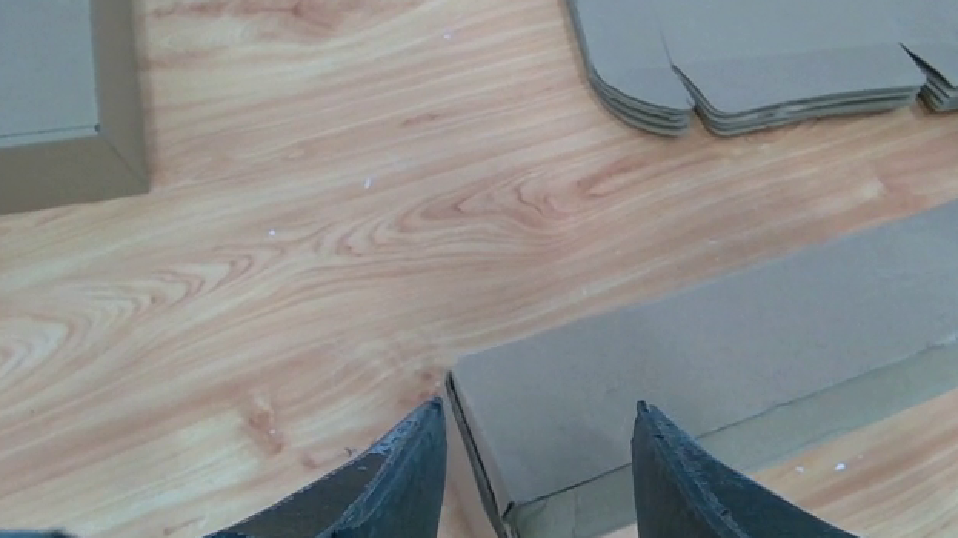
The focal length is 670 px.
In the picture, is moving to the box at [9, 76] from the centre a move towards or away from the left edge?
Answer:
Towards.
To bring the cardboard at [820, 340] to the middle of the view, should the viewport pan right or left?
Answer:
Right.
